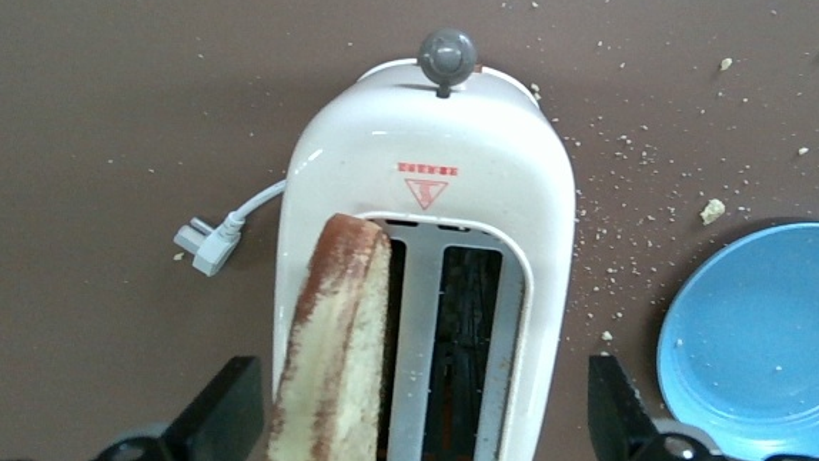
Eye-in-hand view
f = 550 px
<question>Which way and how far, horizontally and vertically, to line the fingers up with the slice in cm? A rough figure will do.</question>
<answer>Adjust 3 centimeters left and 2 centimeters down.</answer>
<question>How far must the arm move sideways so the gripper is aligned with the blue plate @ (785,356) in cm? A rough figure will do.</question>
<answer>Maybe 26 centimeters right.</answer>
<question>Quick one: depth of the slice in cm? A rough figure will do.</question>
<answer>It's 15 centimeters away.</answer>
<question>Going 43 centimeters along the direction the fingers point: short of the blue plate still? (yes/no)</question>
<answer>no</answer>
